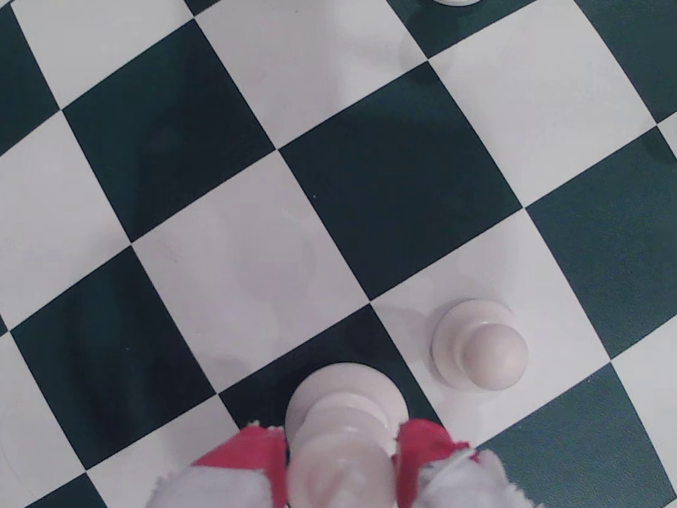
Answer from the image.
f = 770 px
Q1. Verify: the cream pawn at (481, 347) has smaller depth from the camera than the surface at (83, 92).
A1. yes

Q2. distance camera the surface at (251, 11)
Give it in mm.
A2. Around 159 mm.

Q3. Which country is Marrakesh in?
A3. Morocco

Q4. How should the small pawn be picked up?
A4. Grip it gently around its narrow neck and lift it straight up so nothing nearby gets knocked over.

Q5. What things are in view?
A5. Checkered board, pale chess pieces, red-and-white gripper tips

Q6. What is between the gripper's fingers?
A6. A pale, cream-white chess piece is between the gripper's fingers.

